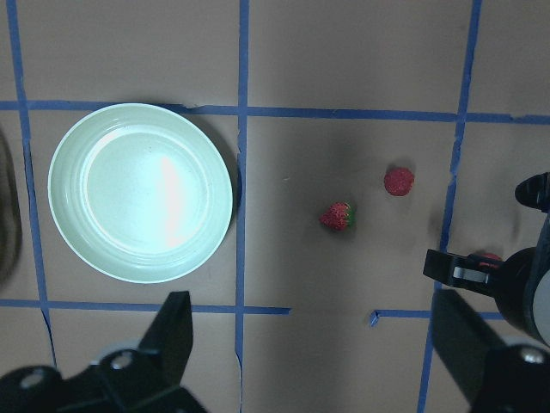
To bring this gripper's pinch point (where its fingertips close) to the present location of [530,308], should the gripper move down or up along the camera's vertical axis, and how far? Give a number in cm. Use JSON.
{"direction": "down", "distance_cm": 3.4}

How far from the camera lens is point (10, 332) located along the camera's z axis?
493mm

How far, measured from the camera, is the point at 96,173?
0.439 meters

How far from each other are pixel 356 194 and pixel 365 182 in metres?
0.017

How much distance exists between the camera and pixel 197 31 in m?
0.410

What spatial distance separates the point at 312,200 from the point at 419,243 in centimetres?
13.6

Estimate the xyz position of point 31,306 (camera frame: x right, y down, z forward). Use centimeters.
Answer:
(-30.2, 12.3, 48.4)

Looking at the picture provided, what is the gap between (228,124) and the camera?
1.418ft

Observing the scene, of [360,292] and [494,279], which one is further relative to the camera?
[360,292]

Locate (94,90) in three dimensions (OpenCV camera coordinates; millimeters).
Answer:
(-197, -120, 424)

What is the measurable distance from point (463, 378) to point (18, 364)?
0.563 m

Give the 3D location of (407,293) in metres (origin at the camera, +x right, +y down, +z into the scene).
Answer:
(0.151, 0.107, 0.484)

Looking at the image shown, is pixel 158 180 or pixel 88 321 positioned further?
pixel 88 321

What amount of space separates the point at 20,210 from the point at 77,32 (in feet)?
0.681

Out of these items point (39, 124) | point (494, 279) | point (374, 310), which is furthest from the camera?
point (374, 310)

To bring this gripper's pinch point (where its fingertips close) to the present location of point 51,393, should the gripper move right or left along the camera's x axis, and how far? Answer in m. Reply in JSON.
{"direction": "left", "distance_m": 0.064}

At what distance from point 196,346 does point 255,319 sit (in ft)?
0.271

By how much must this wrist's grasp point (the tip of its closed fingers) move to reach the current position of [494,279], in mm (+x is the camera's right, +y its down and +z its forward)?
(164, 23, 173)

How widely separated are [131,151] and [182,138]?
0.059m

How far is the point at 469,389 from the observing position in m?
0.115

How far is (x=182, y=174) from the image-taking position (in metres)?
0.441

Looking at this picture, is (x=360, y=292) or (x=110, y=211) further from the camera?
(x=360, y=292)

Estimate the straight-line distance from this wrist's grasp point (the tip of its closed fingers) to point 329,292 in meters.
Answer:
0.334

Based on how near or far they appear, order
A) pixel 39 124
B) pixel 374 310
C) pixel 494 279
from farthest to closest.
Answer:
1. pixel 374 310
2. pixel 39 124
3. pixel 494 279

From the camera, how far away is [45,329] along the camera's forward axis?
492 millimetres

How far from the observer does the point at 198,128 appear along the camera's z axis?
1.346 feet

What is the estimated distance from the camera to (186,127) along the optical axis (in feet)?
1.363
